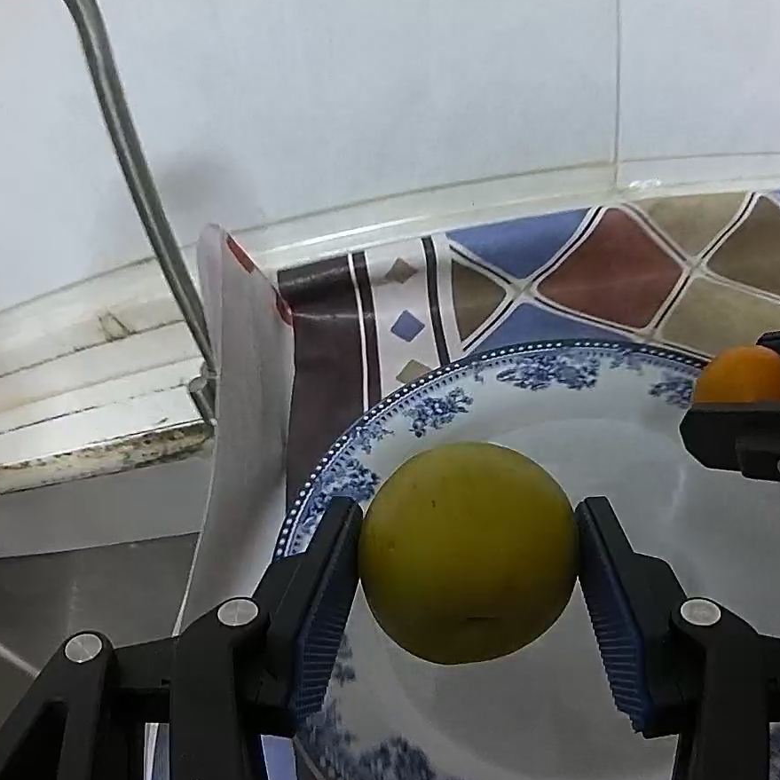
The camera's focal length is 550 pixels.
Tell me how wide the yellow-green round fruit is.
1.7 inches.
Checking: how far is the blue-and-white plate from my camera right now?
4.8 inches.
